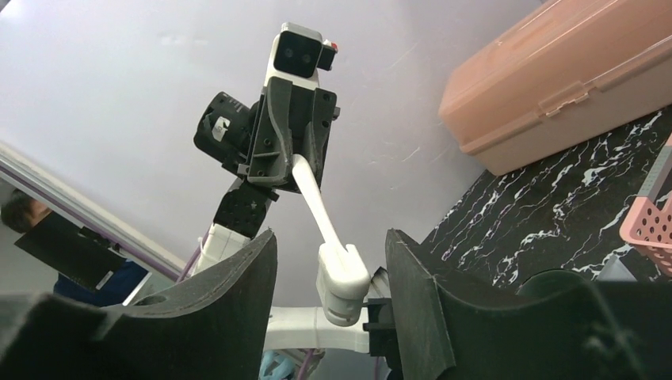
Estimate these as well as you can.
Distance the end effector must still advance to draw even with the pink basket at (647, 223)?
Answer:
~5.5 in
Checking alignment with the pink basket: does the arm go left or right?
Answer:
Right
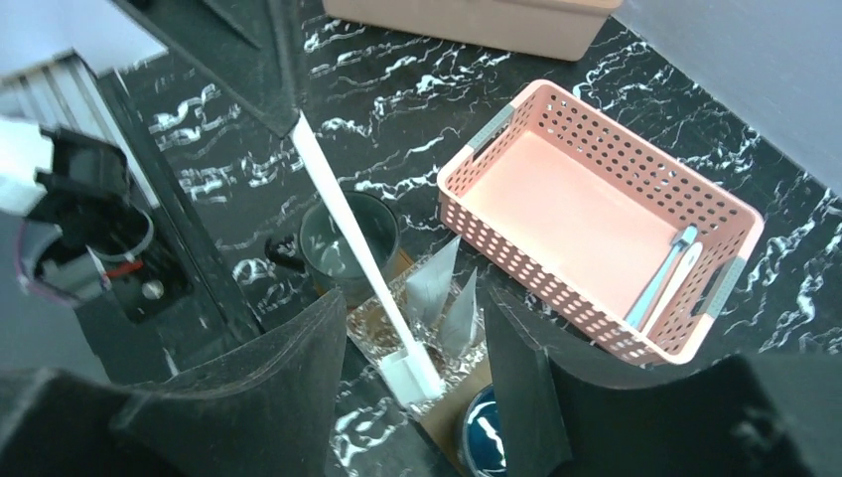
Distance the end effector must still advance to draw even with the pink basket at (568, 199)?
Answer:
~12.0 in
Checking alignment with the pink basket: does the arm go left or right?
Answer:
Right
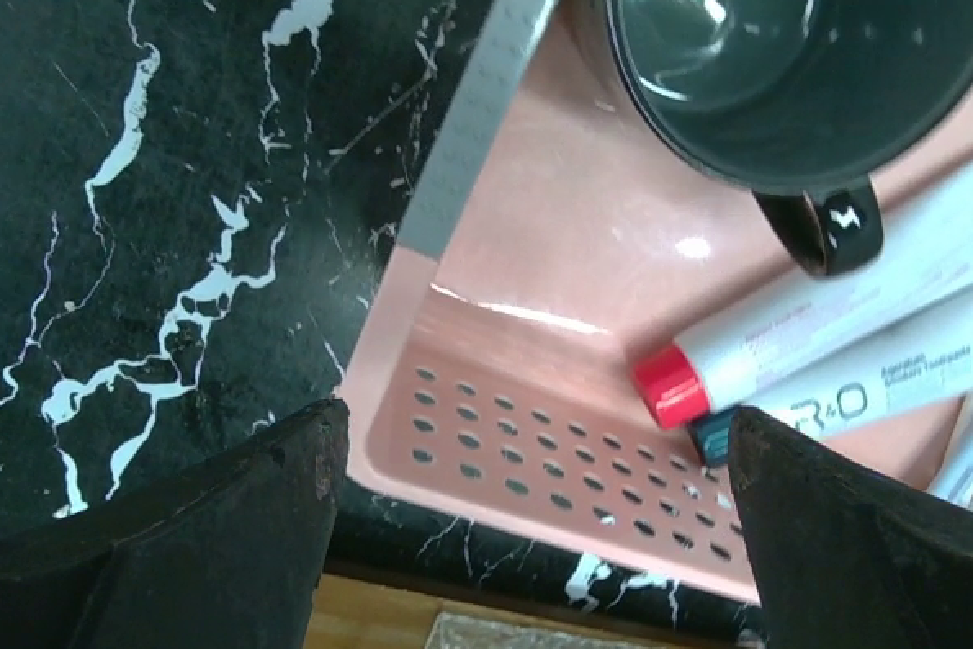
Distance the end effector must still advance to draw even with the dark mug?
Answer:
~5.1 in
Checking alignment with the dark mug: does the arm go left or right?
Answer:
Right
